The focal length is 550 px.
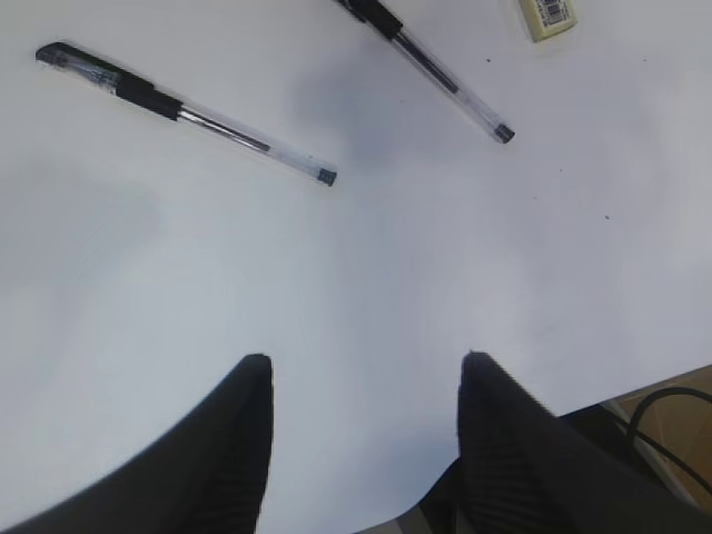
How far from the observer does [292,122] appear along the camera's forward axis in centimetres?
28.3

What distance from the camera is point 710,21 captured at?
32.0 centimetres

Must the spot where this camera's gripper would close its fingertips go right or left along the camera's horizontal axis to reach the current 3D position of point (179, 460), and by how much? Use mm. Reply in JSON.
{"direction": "left", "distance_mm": 27}

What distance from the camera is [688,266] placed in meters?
0.327

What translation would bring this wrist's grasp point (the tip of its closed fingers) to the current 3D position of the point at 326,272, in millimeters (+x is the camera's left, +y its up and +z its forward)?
(18, 19, 170)

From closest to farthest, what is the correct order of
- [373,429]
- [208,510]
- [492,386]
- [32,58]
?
[208,510] → [492,386] → [32,58] → [373,429]

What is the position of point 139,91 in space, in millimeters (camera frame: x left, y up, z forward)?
(104, 76, 265)

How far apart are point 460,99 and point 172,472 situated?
0.857 ft

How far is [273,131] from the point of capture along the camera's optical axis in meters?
0.281

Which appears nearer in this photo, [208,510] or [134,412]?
[208,510]

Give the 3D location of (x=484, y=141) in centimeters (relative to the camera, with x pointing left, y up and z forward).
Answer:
(-7.0, 5.9, 30.1)

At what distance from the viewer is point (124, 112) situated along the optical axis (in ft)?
0.883

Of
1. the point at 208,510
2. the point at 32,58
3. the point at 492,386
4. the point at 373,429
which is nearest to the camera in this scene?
the point at 208,510

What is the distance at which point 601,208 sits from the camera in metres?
0.315

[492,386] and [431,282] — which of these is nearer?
[492,386]

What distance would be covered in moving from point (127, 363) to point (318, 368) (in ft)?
0.316

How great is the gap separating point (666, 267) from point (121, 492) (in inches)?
13.07

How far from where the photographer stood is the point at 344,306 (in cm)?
29.3

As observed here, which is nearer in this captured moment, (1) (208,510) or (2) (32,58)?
(1) (208,510)

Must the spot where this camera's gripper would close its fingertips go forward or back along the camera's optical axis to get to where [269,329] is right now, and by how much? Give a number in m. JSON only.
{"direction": "forward", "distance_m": 0.167}

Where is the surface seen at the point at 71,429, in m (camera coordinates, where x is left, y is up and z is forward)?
(0.141, -0.090, 0.274)

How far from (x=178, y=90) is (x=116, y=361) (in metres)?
0.138

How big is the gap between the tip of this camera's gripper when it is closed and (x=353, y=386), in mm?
181

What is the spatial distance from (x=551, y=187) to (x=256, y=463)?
0.253 metres

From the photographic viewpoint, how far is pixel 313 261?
11.37 inches

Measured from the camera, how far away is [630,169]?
317mm

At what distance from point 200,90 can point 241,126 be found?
0.026 metres
